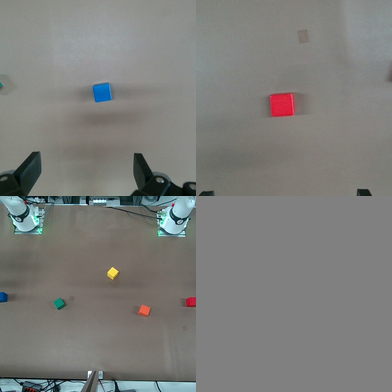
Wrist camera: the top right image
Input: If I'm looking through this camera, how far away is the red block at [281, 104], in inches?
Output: 20.8
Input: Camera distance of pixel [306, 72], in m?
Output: 0.563
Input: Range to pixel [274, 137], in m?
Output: 0.584
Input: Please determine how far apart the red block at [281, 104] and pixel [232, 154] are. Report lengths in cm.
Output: 18.9
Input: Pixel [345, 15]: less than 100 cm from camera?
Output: Yes
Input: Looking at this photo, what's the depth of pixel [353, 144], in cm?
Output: 57.4
